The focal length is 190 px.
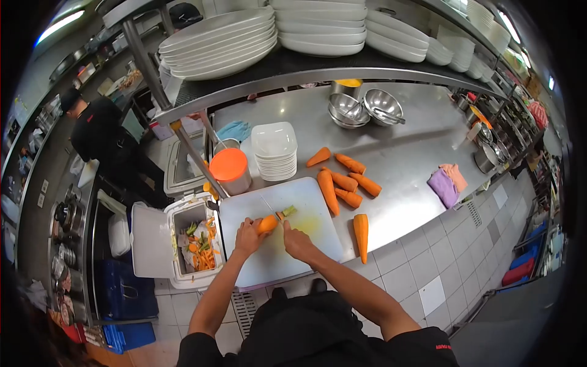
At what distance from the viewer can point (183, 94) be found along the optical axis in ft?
1.060

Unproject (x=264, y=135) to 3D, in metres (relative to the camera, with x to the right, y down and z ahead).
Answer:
(-0.081, -0.189, 0.623)

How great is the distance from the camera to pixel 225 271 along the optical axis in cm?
42.1

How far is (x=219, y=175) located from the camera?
2.090 feet

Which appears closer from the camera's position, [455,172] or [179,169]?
[455,172]

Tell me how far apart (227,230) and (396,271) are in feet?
4.642

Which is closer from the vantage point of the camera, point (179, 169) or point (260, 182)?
point (260, 182)

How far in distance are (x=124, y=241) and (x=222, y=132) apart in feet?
4.210

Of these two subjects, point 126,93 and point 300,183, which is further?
point 126,93

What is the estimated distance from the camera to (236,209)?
671mm

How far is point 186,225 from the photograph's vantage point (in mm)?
1037

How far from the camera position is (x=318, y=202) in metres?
0.695

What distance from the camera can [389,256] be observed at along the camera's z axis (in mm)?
1346

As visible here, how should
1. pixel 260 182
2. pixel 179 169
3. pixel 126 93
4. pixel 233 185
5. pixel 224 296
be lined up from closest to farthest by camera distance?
1. pixel 224 296
2. pixel 233 185
3. pixel 260 182
4. pixel 179 169
5. pixel 126 93

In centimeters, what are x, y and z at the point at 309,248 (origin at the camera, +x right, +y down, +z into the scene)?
(5.6, 14.9, 46.7)

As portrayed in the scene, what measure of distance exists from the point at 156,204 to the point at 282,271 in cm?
182.5

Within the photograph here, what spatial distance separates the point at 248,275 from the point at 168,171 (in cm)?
87.5

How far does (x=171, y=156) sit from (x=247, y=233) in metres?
0.922

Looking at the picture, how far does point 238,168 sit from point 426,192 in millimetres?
834

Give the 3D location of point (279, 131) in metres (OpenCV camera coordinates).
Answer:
(-0.028, -0.199, 0.621)

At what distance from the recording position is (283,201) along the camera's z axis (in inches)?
26.98

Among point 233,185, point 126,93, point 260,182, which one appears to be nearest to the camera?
point 233,185

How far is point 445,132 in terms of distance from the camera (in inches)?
37.23
